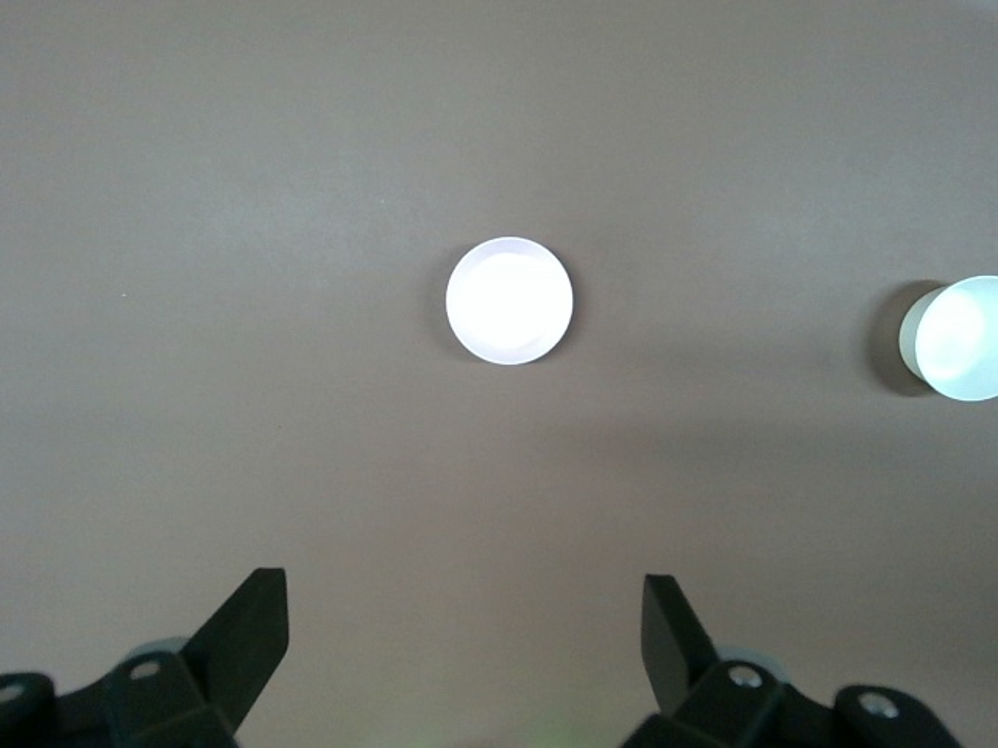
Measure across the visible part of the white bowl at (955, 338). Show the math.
Actual span ≈ 10.7 cm
Edge pixels: (947, 285), (947, 396)
Apparent span = 396 − 285 = 111 px
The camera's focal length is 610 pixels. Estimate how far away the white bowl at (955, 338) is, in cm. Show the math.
Distance = focal length × actual span ÷ apparent span = 610 × 10.7 ÷ 111 = 58.8 cm
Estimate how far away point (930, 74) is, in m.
0.572
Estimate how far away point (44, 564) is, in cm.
66.4
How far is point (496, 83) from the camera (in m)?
0.580
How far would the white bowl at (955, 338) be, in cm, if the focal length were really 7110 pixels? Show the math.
Distance = focal length × actual span ÷ apparent span = 7110 × 10.7 ÷ 111 = 685.4 cm
